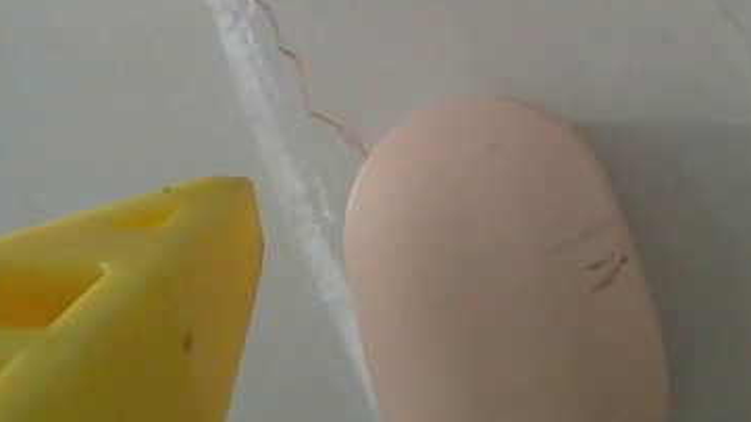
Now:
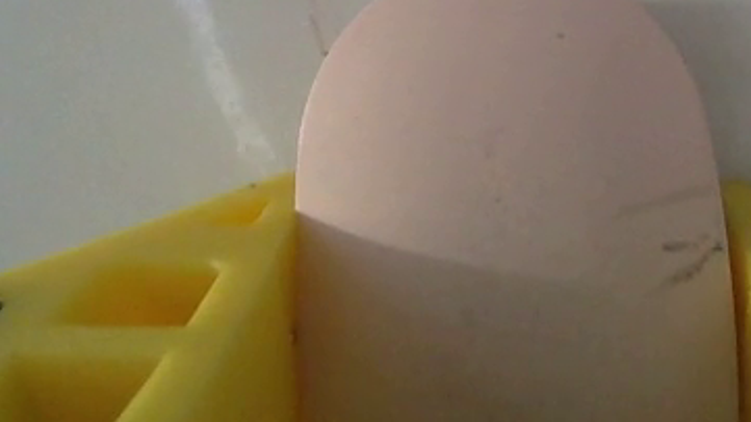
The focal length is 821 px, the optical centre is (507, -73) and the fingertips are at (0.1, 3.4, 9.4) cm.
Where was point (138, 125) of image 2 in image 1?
[182, 165]
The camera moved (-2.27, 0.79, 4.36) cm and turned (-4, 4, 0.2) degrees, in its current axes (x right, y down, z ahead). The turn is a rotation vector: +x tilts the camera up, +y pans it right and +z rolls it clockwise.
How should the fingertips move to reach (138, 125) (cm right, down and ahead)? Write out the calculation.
Match in image 1: (182, 165)
Lens distortion: small
With the camera's turn undone = (182, 165) rotated by (4, -4, -0.2) degrees = (121, 111)
Parallax in x = 121 - 138 = -17 px
Pixels from centre = 121 - 507 = -386 px
Depth = (focal length · move right - pixels from centre · move ahead) / parallax = (821 · (-2.27) - (-386) · 4.36) / (-17) = (-1863.67 - (-1682.96)) / (-17) = -180.71 / (-17) = 10.6 cm
Right of the camera = (x - centre x) · depth / focal length = (138 - 507) · 10.6 / 821 = -4.8 cm
Down from the camera = (y - centre y) · depth / focal length = (125 - (-73)) · 10.6 / 821 = 2.6 cm
Offset = (right, down, depth) - fingertips = (-4.8, 2.6, 10.6) - (0.1, 3.4, 9.4) = (-4.9, -0.8, 1.2) cm
Between the fingers? maybe
